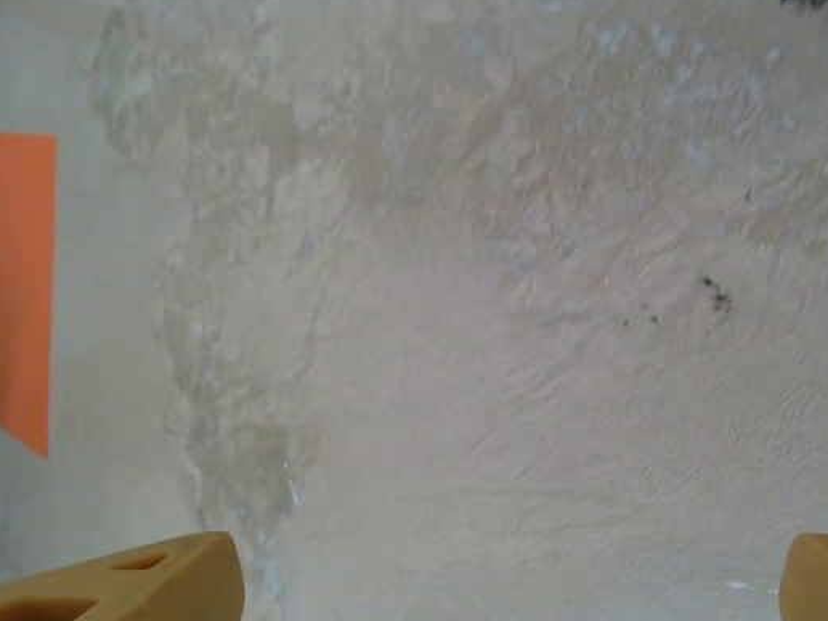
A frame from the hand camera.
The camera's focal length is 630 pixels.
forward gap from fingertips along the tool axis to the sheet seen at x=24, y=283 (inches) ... 11.6
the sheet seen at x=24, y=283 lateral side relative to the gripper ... left
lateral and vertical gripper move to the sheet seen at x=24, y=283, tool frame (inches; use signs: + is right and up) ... (-12.1, -3.0)
